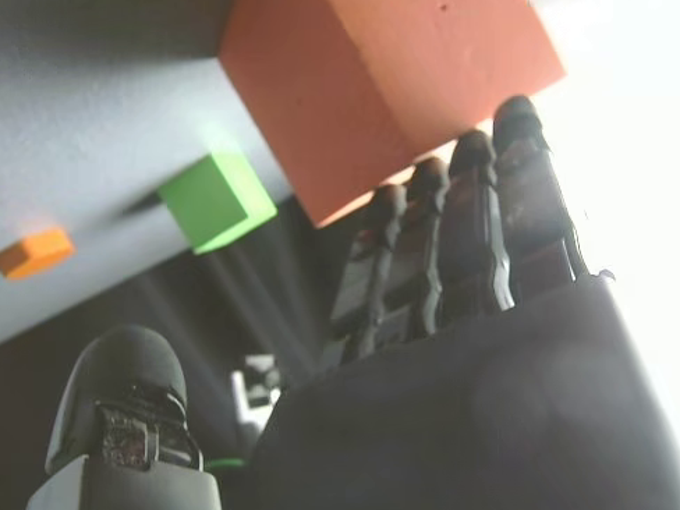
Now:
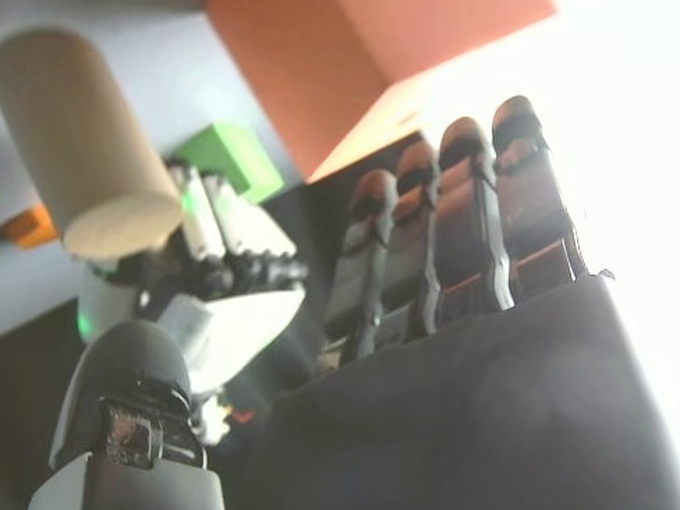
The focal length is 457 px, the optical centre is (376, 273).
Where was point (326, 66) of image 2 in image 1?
[351, 126]
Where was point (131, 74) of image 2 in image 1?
[139, 114]
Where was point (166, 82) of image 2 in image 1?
[171, 119]
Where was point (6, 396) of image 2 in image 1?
out of view
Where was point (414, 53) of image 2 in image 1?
[440, 120]
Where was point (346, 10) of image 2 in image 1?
[377, 79]
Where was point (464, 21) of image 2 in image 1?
[484, 87]
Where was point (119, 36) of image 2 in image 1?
[133, 82]
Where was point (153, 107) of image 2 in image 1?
[155, 142]
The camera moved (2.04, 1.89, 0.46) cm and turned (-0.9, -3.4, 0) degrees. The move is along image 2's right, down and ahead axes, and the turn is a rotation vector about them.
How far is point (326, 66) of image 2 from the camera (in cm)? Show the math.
In image 1: (351, 126)
Lens distortion: small
With the camera's turn undone = (351, 126) rotated by (0.9, 3.4, 0) degrees = (378, 118)
Shift in x = 378 - 326 = 52 px
Pixels from centre = 378 - 376 = 2 px
Depth = (focal length * move right - pixels from centre * move ahead) / shift = (457 * 2.04 - 2 * 0.46) / 52 = (932.28 - 0.92) / 52 = 931.36 / 52 = 17.9 cm
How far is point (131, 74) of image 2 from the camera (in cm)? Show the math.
In image 1: (139, 114)
Lens distortion: small
With the camera's turn undone = (139, 114) rotated by (0.9, 3.4, 0) degrees = (171, 111)
Shift in x = 171 - 131 = 40 px
Pixels from centre = 171 - 376 = -205 px
Depth = (focal length * move right - pixels from centre * move ahead) / shift = (457 * 2.04 - (-205) * 0.46) / 40 = (932.28 - (-94.3)) / 40 = 1026.58 / 40 = 25.7 cm
